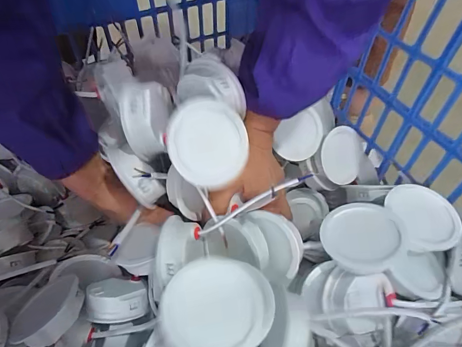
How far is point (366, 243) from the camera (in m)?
0.28
